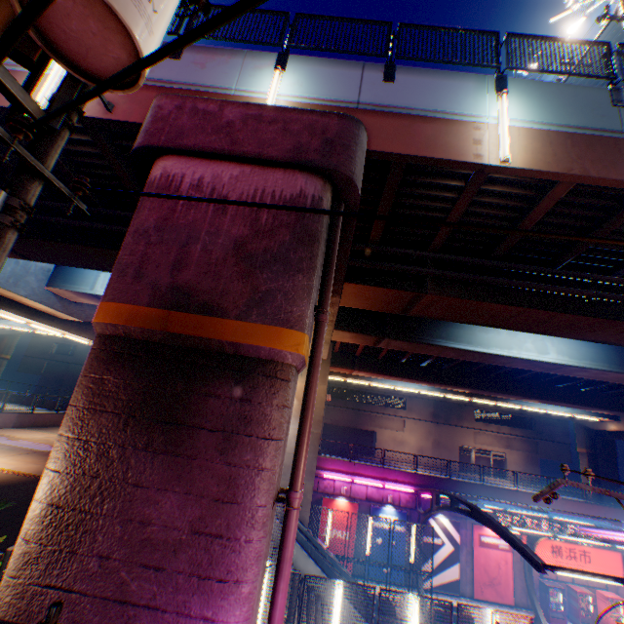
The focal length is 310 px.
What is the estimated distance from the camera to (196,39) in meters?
1.23

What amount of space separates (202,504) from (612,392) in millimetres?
32409

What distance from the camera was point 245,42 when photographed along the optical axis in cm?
733

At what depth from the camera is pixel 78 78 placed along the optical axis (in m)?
2.41

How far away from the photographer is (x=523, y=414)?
4416 cm

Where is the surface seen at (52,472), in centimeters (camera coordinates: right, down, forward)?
(-336, 207, 404)

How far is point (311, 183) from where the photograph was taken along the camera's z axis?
17.6ft

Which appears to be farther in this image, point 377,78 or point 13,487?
point 13,487

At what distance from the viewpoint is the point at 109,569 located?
3.68 m

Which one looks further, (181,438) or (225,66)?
(225,66)

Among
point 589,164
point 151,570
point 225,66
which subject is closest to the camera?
point 151,570

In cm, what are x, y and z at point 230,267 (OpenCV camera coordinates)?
(-126, -69, 484)

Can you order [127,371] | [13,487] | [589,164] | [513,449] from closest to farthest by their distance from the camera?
[127,371], [589,164], [13,487], [513,449]

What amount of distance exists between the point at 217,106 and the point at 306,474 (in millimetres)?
19581

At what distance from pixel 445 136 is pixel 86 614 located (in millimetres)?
9491

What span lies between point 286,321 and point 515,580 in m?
28.4

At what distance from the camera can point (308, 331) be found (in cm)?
477

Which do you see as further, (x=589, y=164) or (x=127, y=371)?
(x=589, y=164)

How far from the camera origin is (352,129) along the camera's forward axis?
568 cm

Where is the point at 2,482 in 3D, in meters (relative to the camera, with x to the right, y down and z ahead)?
(-10.60, 5.83, 10.69)

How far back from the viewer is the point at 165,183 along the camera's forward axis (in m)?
5.35

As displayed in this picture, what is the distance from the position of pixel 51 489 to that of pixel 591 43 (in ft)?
44.0

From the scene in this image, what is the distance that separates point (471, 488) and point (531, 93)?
24958 millimetres
